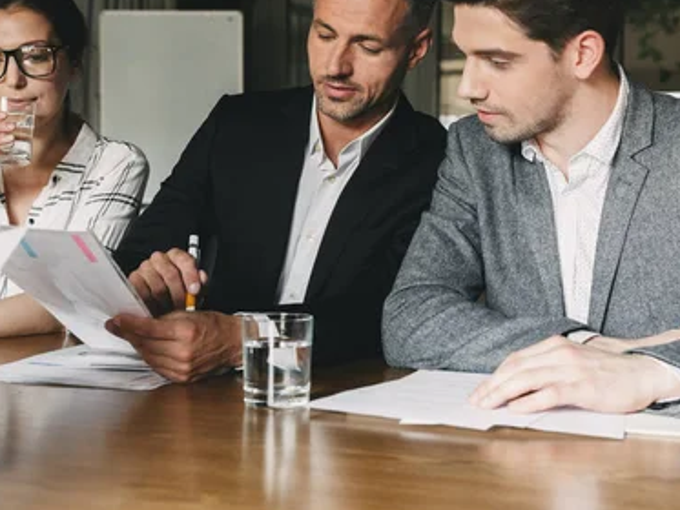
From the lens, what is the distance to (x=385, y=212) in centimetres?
192

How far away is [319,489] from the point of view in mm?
863

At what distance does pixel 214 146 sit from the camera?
2058mm

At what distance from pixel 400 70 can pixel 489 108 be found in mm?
420

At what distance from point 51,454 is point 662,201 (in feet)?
3.16

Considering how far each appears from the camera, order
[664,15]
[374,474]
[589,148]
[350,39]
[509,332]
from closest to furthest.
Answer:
[374,474] → [509,332] → [589,148] → [350,39] → [664,15]

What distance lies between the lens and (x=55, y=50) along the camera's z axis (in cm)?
215

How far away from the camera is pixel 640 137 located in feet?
5.28

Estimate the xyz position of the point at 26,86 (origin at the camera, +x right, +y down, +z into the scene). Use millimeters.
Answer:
(-607, -327, 2112)

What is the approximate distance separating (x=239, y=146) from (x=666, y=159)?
79cm

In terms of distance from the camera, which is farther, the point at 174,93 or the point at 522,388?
the point at 174,93

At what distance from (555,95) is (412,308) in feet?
1.30

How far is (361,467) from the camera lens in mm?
933

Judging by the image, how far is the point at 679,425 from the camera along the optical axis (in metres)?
1.11

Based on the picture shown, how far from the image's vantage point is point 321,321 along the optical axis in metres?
1.57

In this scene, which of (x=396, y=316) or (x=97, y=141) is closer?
(x=396, y=316)

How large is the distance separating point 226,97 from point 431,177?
1.47ft

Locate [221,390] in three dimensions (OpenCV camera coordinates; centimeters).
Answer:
(-14, 16, 130)

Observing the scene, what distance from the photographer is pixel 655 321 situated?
1.60m

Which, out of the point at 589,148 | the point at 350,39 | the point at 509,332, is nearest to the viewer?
the point at 509,332

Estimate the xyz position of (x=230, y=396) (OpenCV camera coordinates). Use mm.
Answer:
(-125, 161, 1266)

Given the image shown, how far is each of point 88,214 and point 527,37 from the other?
0.92 m
